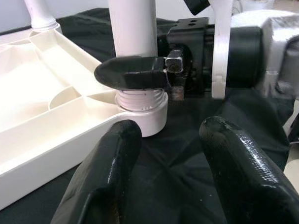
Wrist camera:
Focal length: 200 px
- camera depth of the spot at pixel (261, 35) (millimeters): 121
- the spot at pixel (207, 55) depth value (millimeters): 129
- dist the spot at pixel (261, 35) to the spot at pixel (164, 109) (millimeters): 91
- the spot at pixel (94, 111) depth from viewpoint (millimeters): 184
